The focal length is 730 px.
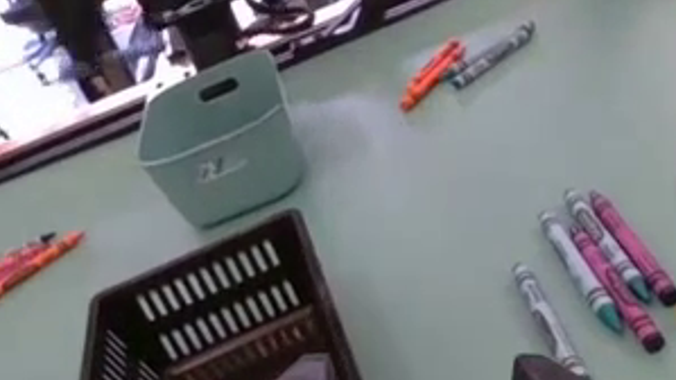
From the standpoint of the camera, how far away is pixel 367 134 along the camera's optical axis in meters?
0.526

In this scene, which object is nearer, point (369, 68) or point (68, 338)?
point (68, 338)

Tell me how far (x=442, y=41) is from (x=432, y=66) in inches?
2.72

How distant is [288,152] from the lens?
483 mm

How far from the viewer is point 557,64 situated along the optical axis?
20.11 inches

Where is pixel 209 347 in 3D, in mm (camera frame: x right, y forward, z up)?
(-66, 374, -81)

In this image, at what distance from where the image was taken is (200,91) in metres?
0.589

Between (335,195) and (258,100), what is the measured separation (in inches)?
5.99

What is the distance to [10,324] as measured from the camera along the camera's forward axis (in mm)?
478

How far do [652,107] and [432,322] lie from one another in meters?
0.195

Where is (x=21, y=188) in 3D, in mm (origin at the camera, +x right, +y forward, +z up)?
(-291, 683, 0)

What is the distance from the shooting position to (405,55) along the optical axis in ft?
2.042

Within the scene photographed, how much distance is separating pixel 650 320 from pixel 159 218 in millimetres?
359

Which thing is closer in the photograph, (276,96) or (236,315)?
(236,315)

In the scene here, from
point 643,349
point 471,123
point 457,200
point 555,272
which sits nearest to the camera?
point 643,349

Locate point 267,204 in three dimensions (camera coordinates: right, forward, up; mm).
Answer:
(-47, 493, -11)

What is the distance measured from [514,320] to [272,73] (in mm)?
317

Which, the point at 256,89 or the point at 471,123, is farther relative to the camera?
the point at 256,89

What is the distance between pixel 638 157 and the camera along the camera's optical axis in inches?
15.35

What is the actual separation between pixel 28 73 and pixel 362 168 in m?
3.482

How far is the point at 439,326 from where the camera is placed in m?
0.335

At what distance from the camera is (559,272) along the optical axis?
1.108 ft

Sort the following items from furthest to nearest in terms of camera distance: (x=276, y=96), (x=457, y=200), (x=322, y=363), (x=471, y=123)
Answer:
1. (x=276, y=96)
2. (x=471, y=123)
3. (x=457, y=200)
4. (x=322, y=363)
